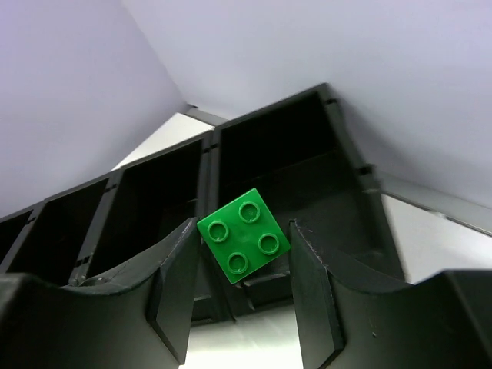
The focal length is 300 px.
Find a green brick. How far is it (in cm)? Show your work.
Location: (244, 238)
Endpoints: (225, 206), (261, 266)
Span in the image = sqrt((261 - 225)**2 + (266 - 206)**2) = 70 px
True span ~ 3.1 cm
Depth = focal length * true span / span in the image = 300 * 3.1 / 70 = 13.3 cm
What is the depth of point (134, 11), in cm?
47.9
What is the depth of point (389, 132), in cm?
26.1
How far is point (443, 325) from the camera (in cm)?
3.8
